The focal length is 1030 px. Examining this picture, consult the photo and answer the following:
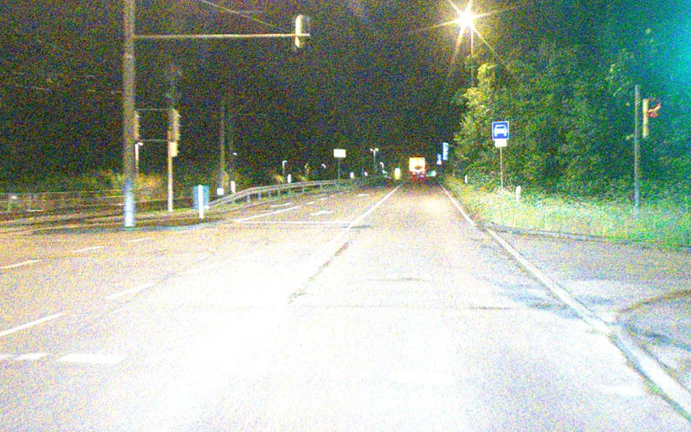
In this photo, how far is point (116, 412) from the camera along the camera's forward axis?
22.4 feet

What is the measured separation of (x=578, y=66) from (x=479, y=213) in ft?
19.0

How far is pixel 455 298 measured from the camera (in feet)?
43.7

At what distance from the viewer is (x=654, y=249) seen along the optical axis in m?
23.0

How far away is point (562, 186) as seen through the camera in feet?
113

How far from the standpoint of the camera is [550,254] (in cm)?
2027

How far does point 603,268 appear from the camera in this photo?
1737 cm

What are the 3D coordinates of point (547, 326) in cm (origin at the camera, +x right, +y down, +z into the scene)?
(215, 112, 1094)

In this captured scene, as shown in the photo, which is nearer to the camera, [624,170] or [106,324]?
[106,324]

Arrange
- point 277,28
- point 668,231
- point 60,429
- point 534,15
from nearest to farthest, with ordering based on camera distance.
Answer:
point 60,429, point 668,231, point 277,28, point 534,15

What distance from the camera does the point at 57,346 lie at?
9.43 meters

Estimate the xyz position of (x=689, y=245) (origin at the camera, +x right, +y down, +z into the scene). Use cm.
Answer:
(778, 65, 2312)

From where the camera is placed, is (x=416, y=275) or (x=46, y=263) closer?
(x=416, y=275)

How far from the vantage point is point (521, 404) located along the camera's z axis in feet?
23.4

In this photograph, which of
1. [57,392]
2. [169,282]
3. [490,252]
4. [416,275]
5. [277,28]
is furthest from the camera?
[277,28]

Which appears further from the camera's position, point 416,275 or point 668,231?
point 668,231

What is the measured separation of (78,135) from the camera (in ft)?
263

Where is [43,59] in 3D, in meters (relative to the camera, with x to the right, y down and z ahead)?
(-17.00, -8.43, 58.32)

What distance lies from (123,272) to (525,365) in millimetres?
9303

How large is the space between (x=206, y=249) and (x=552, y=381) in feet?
45.6

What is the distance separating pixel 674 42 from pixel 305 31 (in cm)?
1107

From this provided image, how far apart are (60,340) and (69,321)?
1516 mm

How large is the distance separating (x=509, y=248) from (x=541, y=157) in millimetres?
13994
